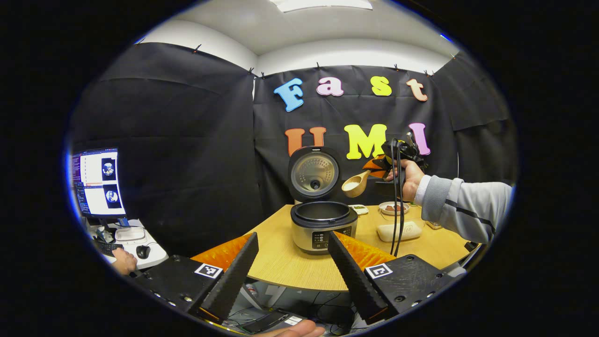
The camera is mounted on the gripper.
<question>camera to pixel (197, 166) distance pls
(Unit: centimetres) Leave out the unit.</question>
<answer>76</answer>
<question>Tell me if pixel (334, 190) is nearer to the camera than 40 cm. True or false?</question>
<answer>false</answer>
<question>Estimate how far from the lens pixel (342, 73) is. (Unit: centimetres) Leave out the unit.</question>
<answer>102</answer>
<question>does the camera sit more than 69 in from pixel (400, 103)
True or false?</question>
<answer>false</answer>
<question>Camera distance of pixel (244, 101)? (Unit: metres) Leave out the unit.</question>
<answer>1.07</answer>
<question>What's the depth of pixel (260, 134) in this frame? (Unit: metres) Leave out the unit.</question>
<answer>1.17</answer>
